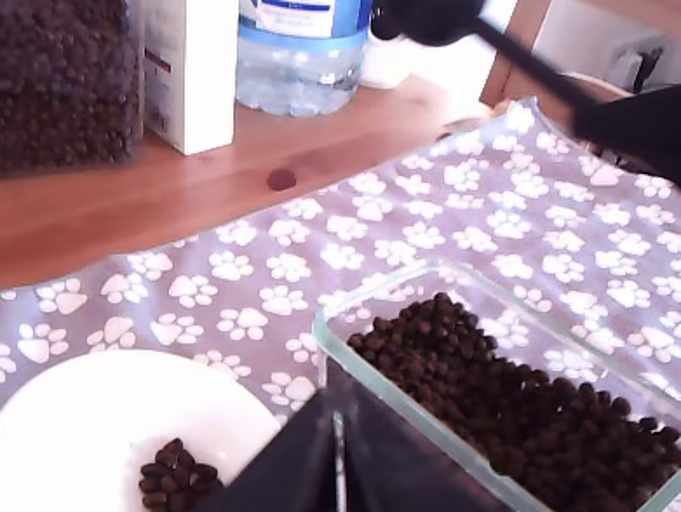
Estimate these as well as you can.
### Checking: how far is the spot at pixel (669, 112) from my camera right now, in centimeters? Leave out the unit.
28.9

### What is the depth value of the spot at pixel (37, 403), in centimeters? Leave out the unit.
31.3

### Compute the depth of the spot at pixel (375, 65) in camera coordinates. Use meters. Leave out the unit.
0.860

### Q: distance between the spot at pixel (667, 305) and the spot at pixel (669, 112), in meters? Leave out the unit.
0.330

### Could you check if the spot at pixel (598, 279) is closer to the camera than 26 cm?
No.

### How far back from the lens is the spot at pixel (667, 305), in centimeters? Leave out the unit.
58.4

